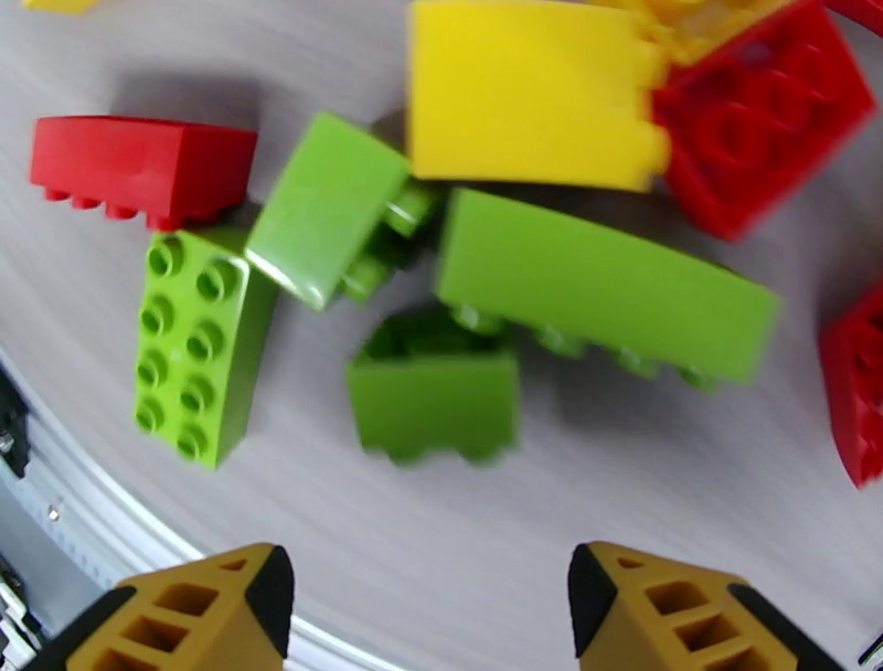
Okay, the long red brick at pixel (x=138, y=171) versus the lime green eight-stud brick at pixel (x=193, y=342): which one's closer to the camera?

long red brick

Can you estimate how wide the small lime green brick at pixel (x=434, y=401) actually is in centimetres?

3.1

How far is the lime green eight-stud brick at pixel (x=193, y=342) from the long red brick at pixel (x=138, y=171) in centimetres?

4.3

Could you estimate how far the small lime green brick at pixel (x=434, y=401) is from the camera in centimetres?

8.4

